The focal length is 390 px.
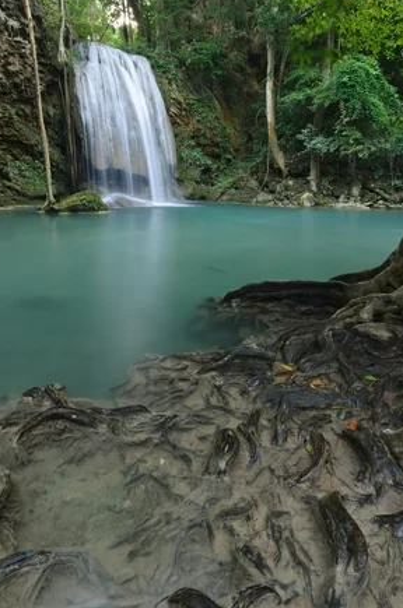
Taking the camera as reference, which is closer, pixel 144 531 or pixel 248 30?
pixel 144 531

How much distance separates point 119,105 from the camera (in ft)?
49.9

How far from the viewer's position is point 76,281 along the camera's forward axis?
17.7 feet

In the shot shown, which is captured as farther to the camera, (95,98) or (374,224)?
(95,98)

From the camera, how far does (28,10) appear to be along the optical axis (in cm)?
1110

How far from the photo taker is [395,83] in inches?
627

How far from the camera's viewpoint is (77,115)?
14.2 metres

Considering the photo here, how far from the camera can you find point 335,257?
6.92m

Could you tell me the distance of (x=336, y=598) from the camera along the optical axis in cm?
123

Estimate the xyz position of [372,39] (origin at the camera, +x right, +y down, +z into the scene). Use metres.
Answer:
(2.06, -3.18, 4.41)

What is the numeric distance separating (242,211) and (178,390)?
1253 centimetres

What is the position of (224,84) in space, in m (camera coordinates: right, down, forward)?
(1.22, -11.52, 19.64)

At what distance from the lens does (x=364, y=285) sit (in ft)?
12.2

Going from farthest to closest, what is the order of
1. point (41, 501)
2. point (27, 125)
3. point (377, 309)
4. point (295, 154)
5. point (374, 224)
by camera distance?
point (295, 154), point (27, 125), point (374, 224), point (377, 309), point (41, 501)

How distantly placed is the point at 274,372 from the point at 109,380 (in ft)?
3.82

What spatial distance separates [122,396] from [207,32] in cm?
2275

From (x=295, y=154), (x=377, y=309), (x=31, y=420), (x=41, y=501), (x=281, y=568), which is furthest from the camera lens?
(x=295, y=154)

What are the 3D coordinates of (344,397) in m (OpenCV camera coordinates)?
(0.82, 0.52, 2.27)

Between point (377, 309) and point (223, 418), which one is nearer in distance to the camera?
point (223, 418)

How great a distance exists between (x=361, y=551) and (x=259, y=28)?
18675 millimetres

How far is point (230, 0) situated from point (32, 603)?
23485mm

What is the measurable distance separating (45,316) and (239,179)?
51.9 feet

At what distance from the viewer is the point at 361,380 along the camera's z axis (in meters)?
2.43
